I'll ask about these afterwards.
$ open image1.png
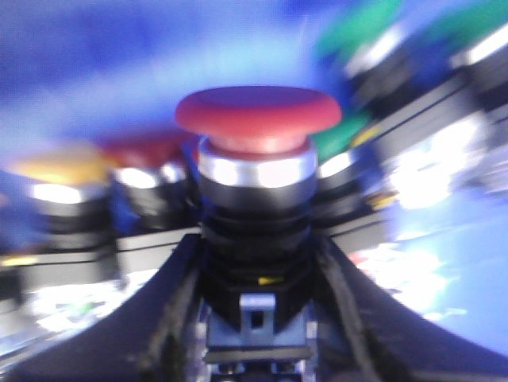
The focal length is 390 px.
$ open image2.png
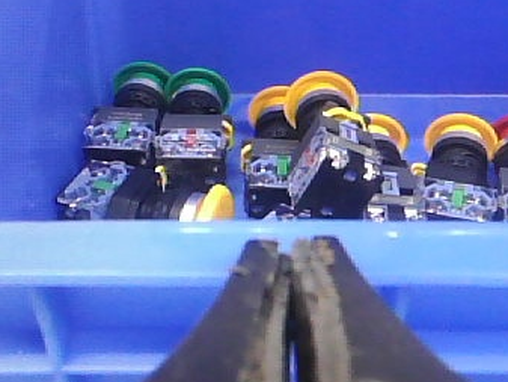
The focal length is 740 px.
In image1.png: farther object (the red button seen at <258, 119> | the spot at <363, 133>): spot at <363, 133>
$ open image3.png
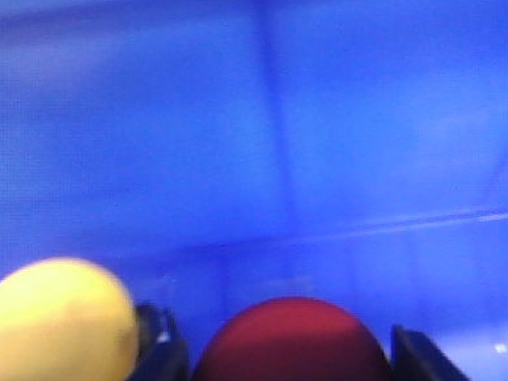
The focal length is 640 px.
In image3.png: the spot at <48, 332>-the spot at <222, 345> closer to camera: spot at <222, 345>
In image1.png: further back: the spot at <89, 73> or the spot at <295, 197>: spot at <89, 73>
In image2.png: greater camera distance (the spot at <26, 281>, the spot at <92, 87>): spot at <92, 87>
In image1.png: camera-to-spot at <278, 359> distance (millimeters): 72
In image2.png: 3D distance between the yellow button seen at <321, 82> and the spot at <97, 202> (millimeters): 132
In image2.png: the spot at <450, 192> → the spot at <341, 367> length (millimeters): 286
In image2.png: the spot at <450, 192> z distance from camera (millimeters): 351
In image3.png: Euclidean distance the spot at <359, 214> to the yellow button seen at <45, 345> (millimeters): 98
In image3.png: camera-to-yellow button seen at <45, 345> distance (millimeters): 137
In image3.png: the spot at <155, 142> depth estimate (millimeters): 149
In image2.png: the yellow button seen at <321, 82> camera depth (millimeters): 389
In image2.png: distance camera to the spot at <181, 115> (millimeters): 395
